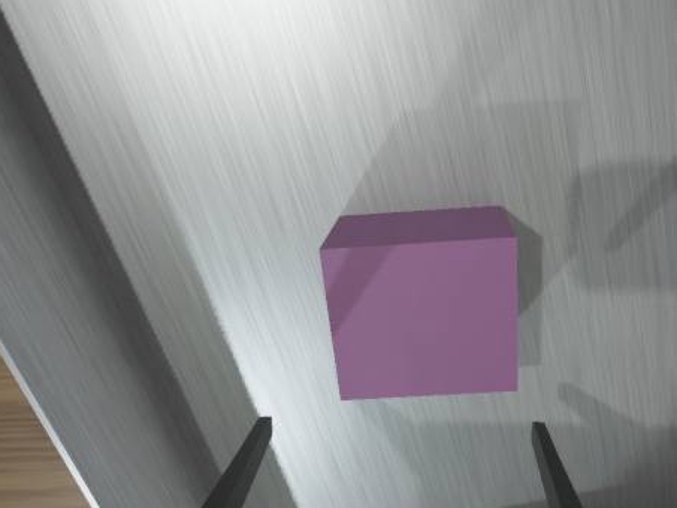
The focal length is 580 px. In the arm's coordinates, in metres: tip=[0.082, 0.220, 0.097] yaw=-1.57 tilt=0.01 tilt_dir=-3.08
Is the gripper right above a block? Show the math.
Block: pixel (422, 302)
Spot straight below the gripper: (408, 348)
Offset right in the picture ≈ 0.005 m
Offset up in the picture ≈ 0.036 m
Picture right, in the arm's axes = (cos(yaw), sin(yaw)) = (cos(-1.57), sin(-1.57)) = (0.001, -1.000)
Picture up, in the arm's axes = (-sin(yaw), cos(yaw)) = (1.000, 0.001)
Move = offset right * picture right + offset up * picture up = 0.005 * (0.001, -1.000) + 0.036 * (1.000, 0.001) = (0.036, -0.005) m
Target = tip + move = (0.082, 0.220) + (0.036, -0.005) = (0.118, 0.215) m
Length of the move = sqrt(0.036^2 + (-0.005)^2) = 0.036 m
Lined up (within 0.02 m)? 0.036 >= 0.02, so no
